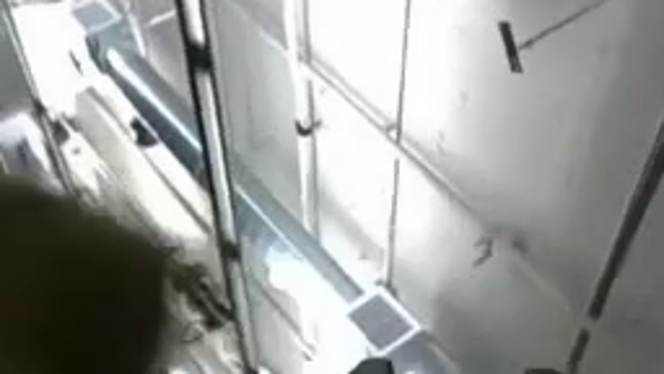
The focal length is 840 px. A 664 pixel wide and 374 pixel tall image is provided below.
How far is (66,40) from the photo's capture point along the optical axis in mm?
4822

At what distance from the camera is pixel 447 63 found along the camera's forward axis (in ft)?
9.700

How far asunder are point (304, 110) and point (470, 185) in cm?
99.8

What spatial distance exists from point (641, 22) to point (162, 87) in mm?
2846

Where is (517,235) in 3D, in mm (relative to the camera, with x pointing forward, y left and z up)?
(3025, -679, -176)

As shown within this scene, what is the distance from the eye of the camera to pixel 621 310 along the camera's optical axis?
2.736 m

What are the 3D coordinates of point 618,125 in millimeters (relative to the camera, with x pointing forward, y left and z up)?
(2430, -843, 179)

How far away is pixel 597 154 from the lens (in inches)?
100.29

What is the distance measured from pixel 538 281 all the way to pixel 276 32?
5.242ft

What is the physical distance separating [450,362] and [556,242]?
95.6 centimetres

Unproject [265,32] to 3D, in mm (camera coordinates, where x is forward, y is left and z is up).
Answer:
(3812, 284, 676)

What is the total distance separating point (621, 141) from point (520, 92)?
1.326ft

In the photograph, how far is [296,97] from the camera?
12.603 feet

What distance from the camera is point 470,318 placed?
3487mm

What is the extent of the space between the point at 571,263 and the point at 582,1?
0.935 meters

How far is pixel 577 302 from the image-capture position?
290.1 cm

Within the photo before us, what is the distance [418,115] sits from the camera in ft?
10.526

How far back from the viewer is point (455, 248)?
336.5cm
